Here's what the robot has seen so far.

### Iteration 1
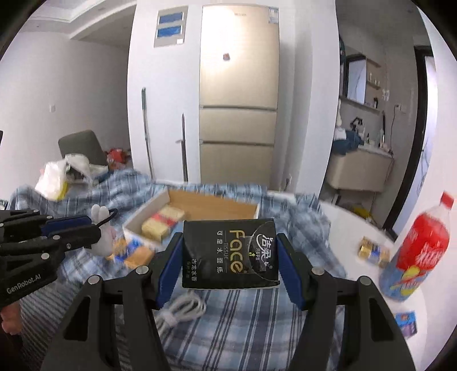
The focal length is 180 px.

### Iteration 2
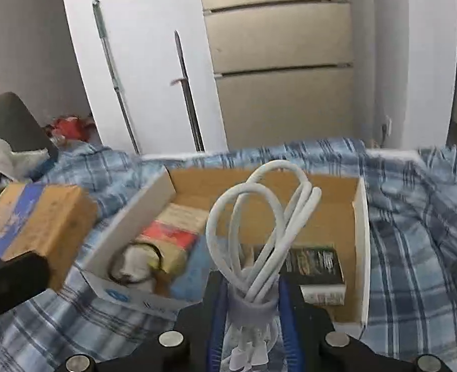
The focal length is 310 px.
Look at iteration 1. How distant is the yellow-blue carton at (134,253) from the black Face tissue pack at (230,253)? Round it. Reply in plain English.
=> Measured point to point, the black Face tissue pack at (230,253) and the yellow-blue carton at (134,253) are 24 cm apart.
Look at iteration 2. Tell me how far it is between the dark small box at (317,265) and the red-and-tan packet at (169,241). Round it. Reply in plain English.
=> The real-world distance between the dark small box at (317,265) and the red-and-tan packet at (169,241) is approximately 15 cm.
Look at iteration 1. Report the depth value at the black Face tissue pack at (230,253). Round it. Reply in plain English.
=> The camera sees the black Face tissue pack at (230,253) at a depth of 10 cm.
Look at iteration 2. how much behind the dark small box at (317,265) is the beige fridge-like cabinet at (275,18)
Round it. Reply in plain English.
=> Behind the dark small box at (317,265), at a greater camera distance, sits the beige fridge-like cabinet at (275,18), by 74 cm.
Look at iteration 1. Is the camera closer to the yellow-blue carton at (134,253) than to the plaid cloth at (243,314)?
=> No
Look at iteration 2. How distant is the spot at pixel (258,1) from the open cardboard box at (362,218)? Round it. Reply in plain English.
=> The actual distance between the open cardboard box at (362,218) and the spot at pixel (258,1) is close to 94 cm.
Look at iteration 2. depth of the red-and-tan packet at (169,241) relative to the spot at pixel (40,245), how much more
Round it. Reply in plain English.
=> Relative to the spot at pixel (40,245), the red-and-tan packet at (169,241) is further back by 17 cm.
